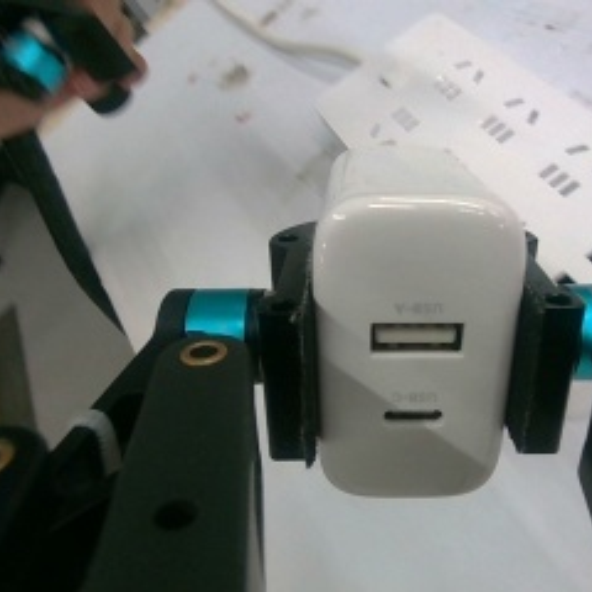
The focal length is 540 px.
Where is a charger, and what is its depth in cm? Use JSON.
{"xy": [418, 252], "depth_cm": 8.6}
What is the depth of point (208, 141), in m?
0.384
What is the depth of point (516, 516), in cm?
18.7
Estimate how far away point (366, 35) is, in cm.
36.6
